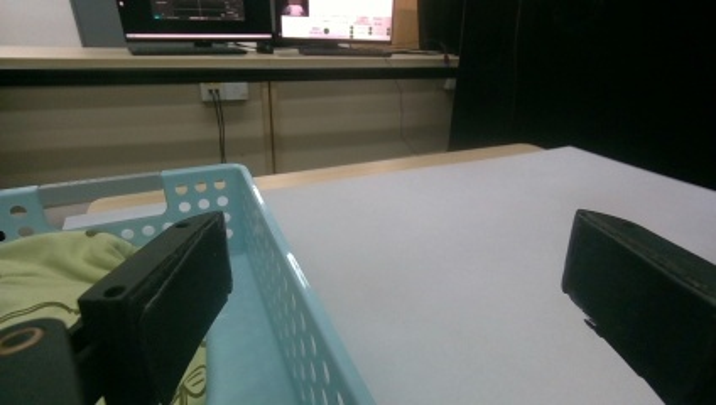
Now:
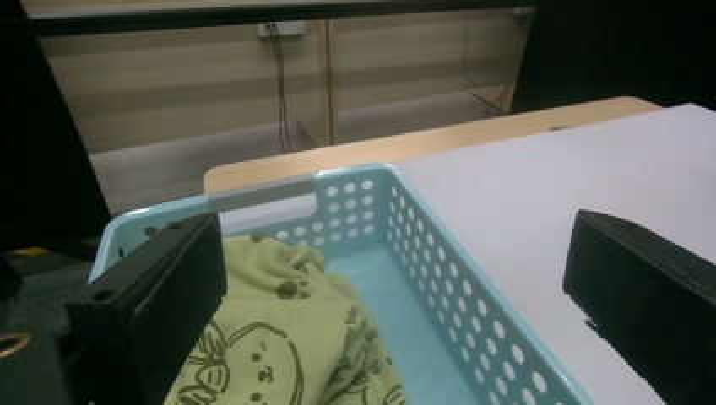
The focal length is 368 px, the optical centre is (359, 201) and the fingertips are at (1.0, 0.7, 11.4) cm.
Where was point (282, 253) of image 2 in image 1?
[121, 249]
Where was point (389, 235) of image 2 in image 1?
[246, 240]
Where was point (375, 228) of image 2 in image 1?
[234, 233]
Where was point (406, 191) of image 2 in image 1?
[248, 188]
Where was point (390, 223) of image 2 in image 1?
[245, 226]
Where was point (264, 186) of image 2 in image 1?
[104, 180]
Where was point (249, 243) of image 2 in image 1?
[81, 237]
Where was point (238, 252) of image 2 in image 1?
[67, 245]
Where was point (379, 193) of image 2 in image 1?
[233, 194]
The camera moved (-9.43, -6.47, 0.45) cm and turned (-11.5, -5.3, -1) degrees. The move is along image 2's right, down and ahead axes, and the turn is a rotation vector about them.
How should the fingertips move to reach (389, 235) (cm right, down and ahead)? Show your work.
In image 1: (246, 240)
Lens distortion: small
Without the rotation = (246, 240) rotated by (11.5, 5.3, 1) degrees = (282, 164)
Disparity in x = 282 - 389 = -107 px
Pixels from centre = 282 - 359 = -77 px
Depth = (focal length * move right - pixels from centre * move ahead) / disparity = (368 * (-9.43) - (-77) * 0.45) / (-107) = (-3470.24 - (-34.65)) / (-107) = -3435.59 / (-107) = 32.1 cm
Right of the camera = (x - centre x) * depth / focal length = (389 - 359) * 32.1 / 368 = 2.6 cm
Down from the camera = (y - centre y) * depth / focal length = (235 - 201) * 32.1 / 368 = 3.0 cm
Offset = (right, down, depth) - fingertips = (2.6, 3.0, 32.1) - (1.0, 0.7, 11.4) = (1.6, 2.3, 20.7) cm
Between the fingers? no
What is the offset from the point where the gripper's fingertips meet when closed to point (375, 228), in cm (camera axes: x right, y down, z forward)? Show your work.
In image 1: (234, 233)
Lens distortion: small
Without the rotation = (234, 233) rotated by (11.5, 5.3, 1) degrees = (271, 157)
Disparity in x = 271 - 375 = -104 px
Pixels from centre = 271 - 359 = -88 px
Depth = (focal length * move right - pixels from centre * move ahead) / disparity = (368 * (-9.43) - (-88) * 0.45) / (-104) = (-3470.24 - (-39.6)) / (-104) = -3430.64 / (-104) = 33.0 cm
Right of the camera = (x - centre x) * depth / focal length = (375 - 359) * 33.0 / 368 = 1.4 cm
Down from the camera = (y - centre y) * depth / focal length = (228 - 201) * 33.0 / 368 = 2.4 cm
Offset = (right, down, depth) - fingertips = (1.4, 2.4, 33.0) - (1.0, 0.7, 11.4) = (0.4, 1.7, 21.6) cm
Between the fingers? no
